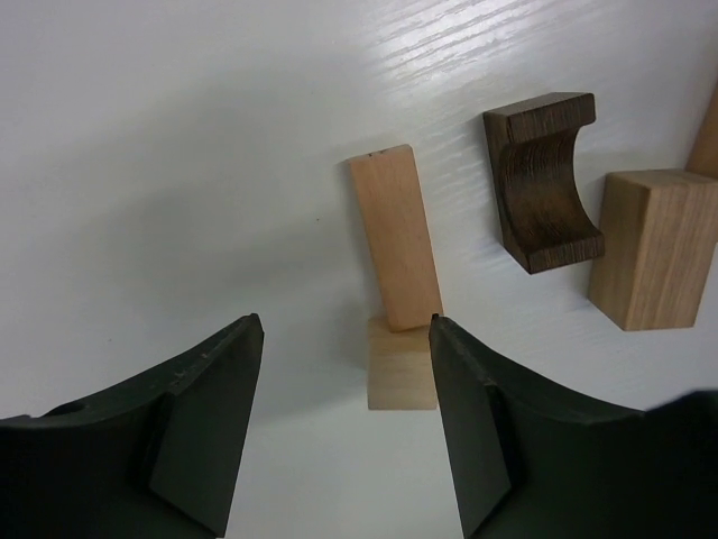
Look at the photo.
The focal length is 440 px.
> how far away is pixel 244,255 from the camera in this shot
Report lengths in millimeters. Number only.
190
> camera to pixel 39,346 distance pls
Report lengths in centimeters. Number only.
20.5
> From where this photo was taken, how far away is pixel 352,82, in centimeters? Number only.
16.5
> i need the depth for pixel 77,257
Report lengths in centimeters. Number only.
18.9
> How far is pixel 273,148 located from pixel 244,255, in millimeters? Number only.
48
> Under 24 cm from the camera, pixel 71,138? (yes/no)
yes
